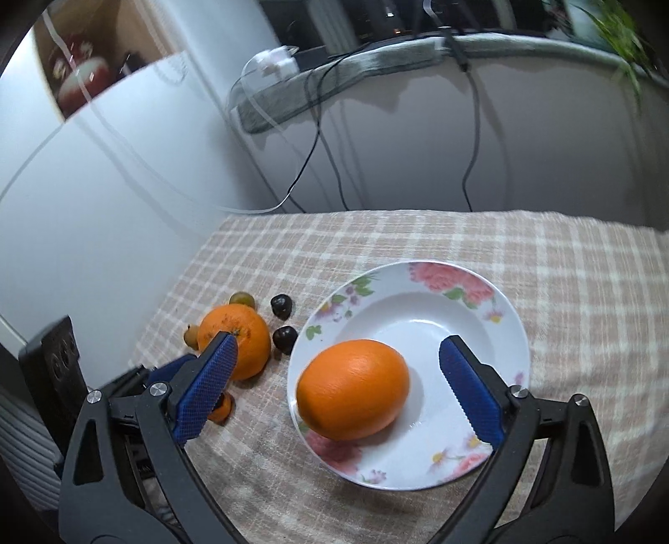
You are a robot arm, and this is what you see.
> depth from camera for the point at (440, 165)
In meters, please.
0.396 meters
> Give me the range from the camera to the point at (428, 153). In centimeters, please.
39.0 centimeters
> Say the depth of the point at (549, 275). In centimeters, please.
18.1 centimeters
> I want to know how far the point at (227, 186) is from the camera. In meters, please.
0.530 meters
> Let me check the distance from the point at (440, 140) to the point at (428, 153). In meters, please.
0.034 meters
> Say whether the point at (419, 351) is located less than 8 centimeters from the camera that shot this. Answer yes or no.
no
